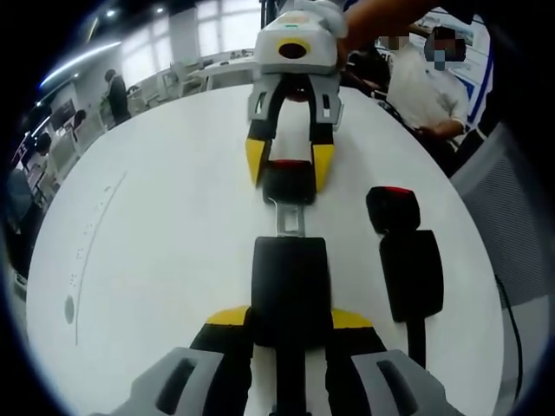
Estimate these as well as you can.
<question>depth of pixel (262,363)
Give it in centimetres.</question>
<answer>10</answer>
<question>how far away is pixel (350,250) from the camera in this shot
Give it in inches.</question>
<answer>6</answer>
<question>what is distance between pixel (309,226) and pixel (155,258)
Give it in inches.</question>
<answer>6</answer>
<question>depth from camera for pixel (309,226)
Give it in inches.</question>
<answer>7</answer>
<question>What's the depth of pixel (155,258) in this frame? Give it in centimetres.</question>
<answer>14</answer>
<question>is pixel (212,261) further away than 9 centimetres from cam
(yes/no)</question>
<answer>yes</answer>
